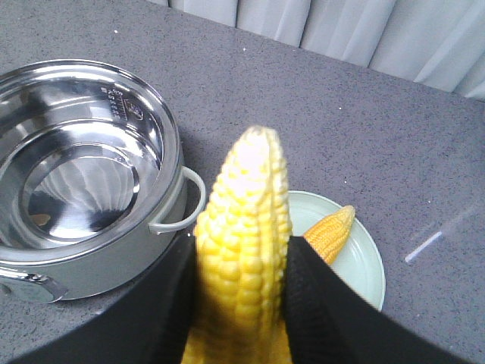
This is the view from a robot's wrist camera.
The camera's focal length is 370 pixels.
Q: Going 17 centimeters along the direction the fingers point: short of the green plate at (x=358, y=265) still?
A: yes
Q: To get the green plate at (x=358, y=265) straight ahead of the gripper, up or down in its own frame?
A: Shift down.
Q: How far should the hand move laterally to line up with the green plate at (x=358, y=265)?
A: Maybe 5.5 inches right.
